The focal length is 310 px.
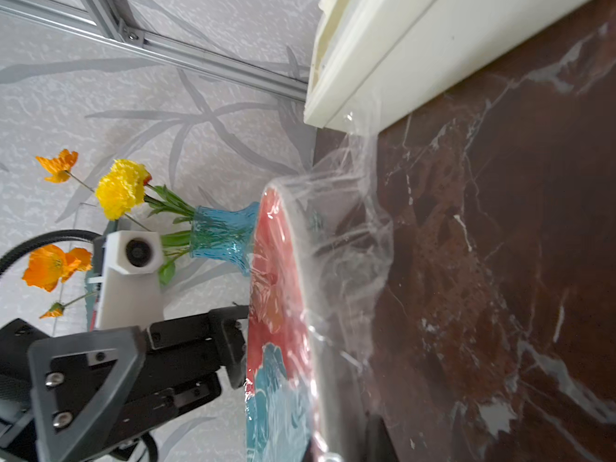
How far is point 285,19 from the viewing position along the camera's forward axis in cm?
53.4

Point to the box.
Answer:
[355,256]

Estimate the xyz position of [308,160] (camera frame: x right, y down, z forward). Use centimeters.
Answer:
(0.6, -14.6, 71.9)

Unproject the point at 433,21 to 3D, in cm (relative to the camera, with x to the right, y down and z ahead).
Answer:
(6.0, -9.2, 14.7)

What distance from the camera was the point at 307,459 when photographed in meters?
0.071

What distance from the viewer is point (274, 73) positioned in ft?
2.236

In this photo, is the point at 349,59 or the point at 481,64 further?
the point at 349,59

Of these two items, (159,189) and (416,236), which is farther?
(159,189)

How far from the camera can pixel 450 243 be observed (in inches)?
7.28

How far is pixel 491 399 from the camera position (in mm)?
135

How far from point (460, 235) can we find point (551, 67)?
0.086 metres

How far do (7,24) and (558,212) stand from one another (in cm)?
85.9

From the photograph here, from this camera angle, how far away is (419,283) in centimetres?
21.2

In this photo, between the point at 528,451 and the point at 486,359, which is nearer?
the point at 528,451

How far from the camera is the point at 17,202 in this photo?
2.048ft

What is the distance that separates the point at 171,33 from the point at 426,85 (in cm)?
58.4

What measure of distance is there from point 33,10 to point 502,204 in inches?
31.53

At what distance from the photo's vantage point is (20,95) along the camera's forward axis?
2.069 ft
